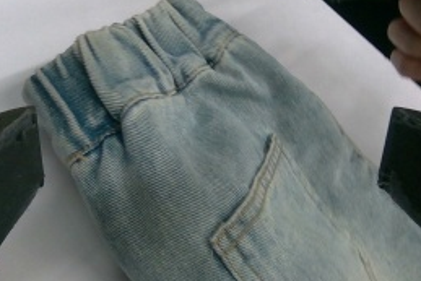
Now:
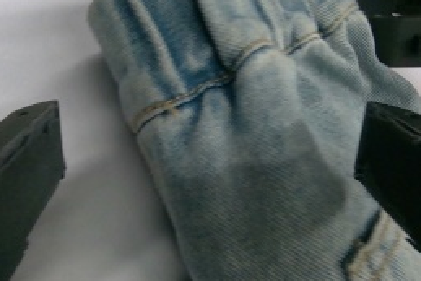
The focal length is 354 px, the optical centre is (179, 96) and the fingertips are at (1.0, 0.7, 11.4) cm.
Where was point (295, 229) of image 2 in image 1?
[171, 222]
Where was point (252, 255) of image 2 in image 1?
[149, 244]
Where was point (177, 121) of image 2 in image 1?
[87, 163]
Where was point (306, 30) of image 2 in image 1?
[193, 66]
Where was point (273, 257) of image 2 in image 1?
[162, 243]
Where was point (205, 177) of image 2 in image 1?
[109, 198]
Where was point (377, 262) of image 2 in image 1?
[235, 233]
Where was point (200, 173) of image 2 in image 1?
[105, 196]
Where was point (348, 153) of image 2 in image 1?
[224, 159]
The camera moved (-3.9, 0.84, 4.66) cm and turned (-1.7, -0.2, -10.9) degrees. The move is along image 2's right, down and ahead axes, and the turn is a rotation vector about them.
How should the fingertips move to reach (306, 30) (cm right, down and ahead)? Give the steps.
In image 1: (193, 66)
Lens distortion: small
Corrected for the turn = (193, 66) rotated by (1.7, 0.2, 10.9) degrees = (201, 59)
Shift in x = 201 - 306 = -105 px
Pixels from centre = 201 - 179 = 22 px
Depth = (focal length · move right - pixels from centre · move ahead) / shift = (354 · (-3.9) - 22 · 4.66) / (-105) = (-1380.6 - 102.52) / (-105) = -1483.12 / (-105) = 14.1 cm
Right of the camera = (x - centre x) · depth / focal length = (306 - 179) · 14.1 / 354 = 5.1 cm
Down from the camera = (y - centre y) · depth / focal length = (30 - 96) · 14.1 / 354 = -2.6 cm
Offset = (right, down, depth) - fingertips = (5.1, -2.6, 14.1) - (1.0, 0.7, 11.4) = (4.1, -3.3, 2.7) cm
Between the fingers? no
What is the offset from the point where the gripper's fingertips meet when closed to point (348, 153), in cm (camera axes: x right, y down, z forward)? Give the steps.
In image 1: (224, 159)
Lens distortion: small
Corrected for the turn = (224, 159) rotated by (1.7, 0.2, 10.9) degrees = (213, 156)
Shift in x = 213 - 348 = -135 px
Pixels from centre = 213 - 179 = 34 px
Depth = (focal length · move right - pixels from centre · move ahead) / shift = (354 · (-3.9) - 34 · 4.66) / (-135) = (-1380.6 - 158.44) / (-135) = -1539.04 / (-135) = 11.4 cm
Right of the camera = (x - centre x) · depth / focal length = (348 - 179) · 11.4 / 354 = 5.4 cm
Down from the camera = (y - centre y) · depth / focal length = (153 - 96) · 11.4 / 354 = 1.8 cm
Offset = (right, down, depth) - fingertips = (5.4, 1.8, 11.4) - (1.0, 0.7, 11.4) = (4.4, 1.1, 0.0) cm
Between the fingers? maybe
